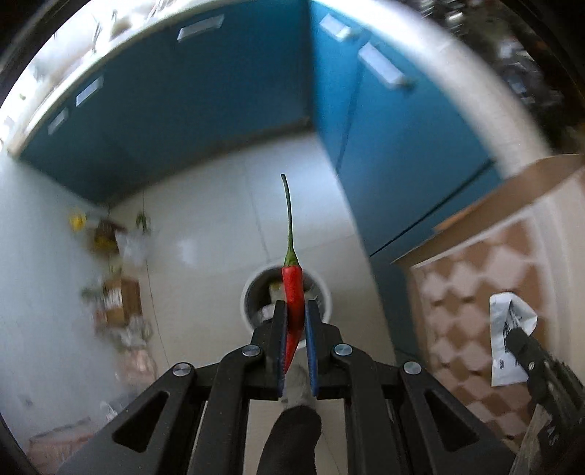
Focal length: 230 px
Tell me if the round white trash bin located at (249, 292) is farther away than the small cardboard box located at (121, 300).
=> No
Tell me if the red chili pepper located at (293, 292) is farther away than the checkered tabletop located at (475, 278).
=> No
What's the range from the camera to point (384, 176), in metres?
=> 0.479 m
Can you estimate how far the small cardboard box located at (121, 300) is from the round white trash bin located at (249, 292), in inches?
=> 25.6 in
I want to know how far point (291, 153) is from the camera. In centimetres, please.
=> 98.7 cm
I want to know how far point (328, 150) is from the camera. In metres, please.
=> 0.857 m
